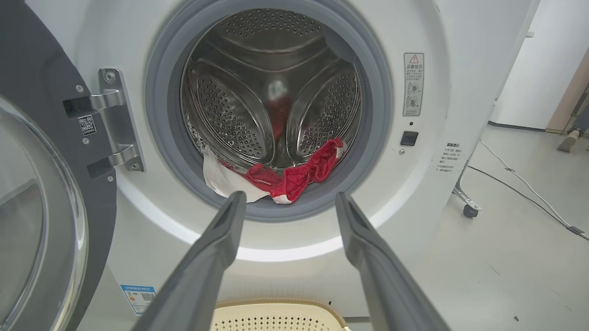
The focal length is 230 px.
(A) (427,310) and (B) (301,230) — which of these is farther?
(B) (301,230)

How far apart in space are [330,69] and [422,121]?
36.0 cm

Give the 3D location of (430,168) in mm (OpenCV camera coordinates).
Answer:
(207, -19, 334)

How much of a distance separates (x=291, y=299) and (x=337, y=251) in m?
0.137

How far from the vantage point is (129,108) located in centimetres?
28.6

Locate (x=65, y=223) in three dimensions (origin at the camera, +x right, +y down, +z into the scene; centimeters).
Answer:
(-19.7, 3.6, 18.4)

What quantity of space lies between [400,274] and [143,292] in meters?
0.543

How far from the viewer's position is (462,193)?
3.491 feet

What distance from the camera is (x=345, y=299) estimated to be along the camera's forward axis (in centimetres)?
49.1

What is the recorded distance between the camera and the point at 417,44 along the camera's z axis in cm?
26.6

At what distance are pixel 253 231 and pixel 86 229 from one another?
0.827ft

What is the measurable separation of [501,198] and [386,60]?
1412 mm

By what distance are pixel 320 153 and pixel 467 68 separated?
24.3 centimetres

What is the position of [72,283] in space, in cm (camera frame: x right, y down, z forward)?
(-17.8, 8.2, 17.0)

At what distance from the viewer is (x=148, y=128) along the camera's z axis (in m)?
0.304

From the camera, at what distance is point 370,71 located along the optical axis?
10.86 inches

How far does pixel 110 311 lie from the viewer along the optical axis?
0.516m

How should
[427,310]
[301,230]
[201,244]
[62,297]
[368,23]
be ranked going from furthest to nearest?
[301,230] → [368,23] → [62,297] → [201,244] → [427,310]

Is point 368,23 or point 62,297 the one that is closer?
point 62,297

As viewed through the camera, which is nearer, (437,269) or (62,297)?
(62,297)

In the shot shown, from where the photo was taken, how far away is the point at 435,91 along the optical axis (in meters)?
0.289

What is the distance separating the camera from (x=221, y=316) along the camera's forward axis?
42.4cm

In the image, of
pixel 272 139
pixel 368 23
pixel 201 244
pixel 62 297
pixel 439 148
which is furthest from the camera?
pixel 272 139
